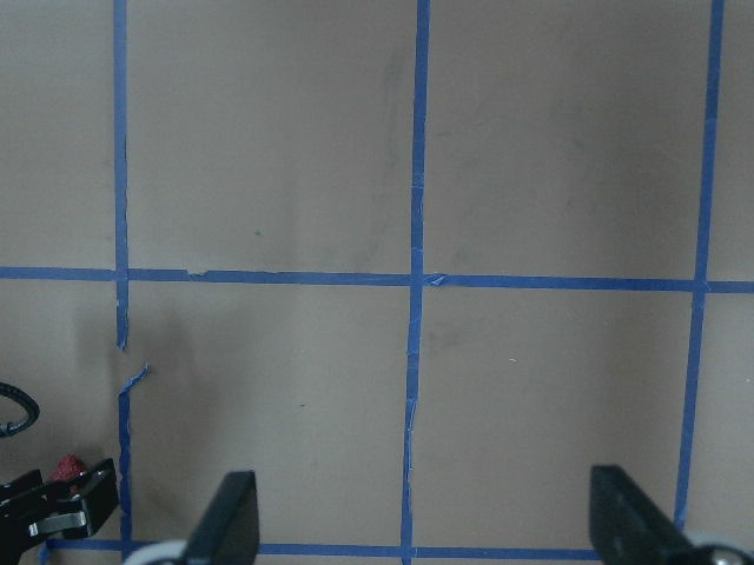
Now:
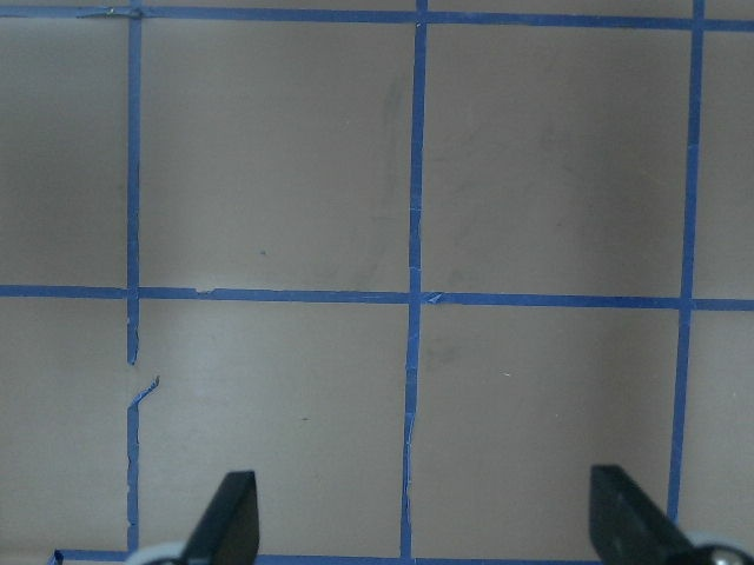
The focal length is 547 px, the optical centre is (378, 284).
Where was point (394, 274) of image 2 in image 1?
[394, 255]
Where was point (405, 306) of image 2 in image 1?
[406, 289]
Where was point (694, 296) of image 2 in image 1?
[709, 278]
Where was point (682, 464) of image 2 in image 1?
[693, 452]
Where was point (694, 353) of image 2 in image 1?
[707, 338]
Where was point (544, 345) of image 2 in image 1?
[551, 329]
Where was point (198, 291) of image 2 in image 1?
[190, 273]
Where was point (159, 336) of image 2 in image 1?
[150, 319]
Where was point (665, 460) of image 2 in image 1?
[675, 448]
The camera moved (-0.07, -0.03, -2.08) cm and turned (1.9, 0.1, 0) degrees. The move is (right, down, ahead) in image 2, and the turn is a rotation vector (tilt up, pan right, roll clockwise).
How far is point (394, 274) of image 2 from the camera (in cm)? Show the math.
Match in image 1: (394, 255)
Lens distortion: small
Corrected for the turn = (394, 255) rotated by (-1.9, -0.1, 0) degrees = (393, 273)
Disparity in x = 393 - 394 = -1 px, too small to triangulate
Estimated depth ≈ 47.5 cm
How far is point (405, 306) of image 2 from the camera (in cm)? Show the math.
Match in image 1: (406, 289)
Lens distortion: small
Corrected for the turn = (406, 289) rotated by (-1.9, -0.1, 0) degrees = (405, 307)
Disparity in y = 307 - 306 = 1 px, too small to triangulate
Estimated depth ≈ 47.6 cm
